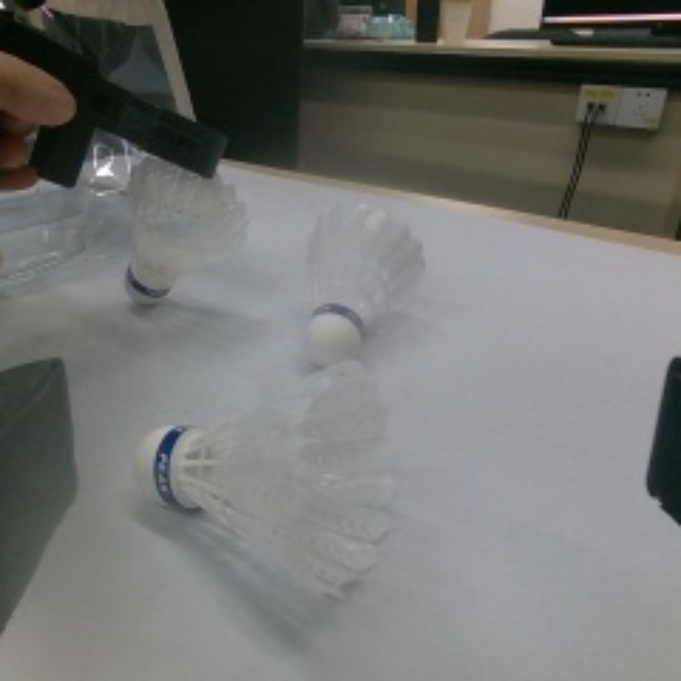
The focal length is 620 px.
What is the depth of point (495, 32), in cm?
163.1
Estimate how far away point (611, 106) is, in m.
1.332
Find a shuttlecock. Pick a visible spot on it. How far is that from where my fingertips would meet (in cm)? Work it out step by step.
Where the fingertips would meet: pixel (354, 375), depth: about 11.2 cm
Shuttlecock: pixel (180, 225), depth: about 30.9 cm
Forward = object depth - fingertip depth = 30.9 - 11.2 = 19.7 cm
Right of the fingertips: about -7.2 cm
Down from the fingertips: about -6.4 cm
Distance = sqrt(forward^2 + right^2 + down^2) = sqrt(19.7^2 + (-7.2)^2 + (-6.4)^2) = 21.9 cm
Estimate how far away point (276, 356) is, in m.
0.293
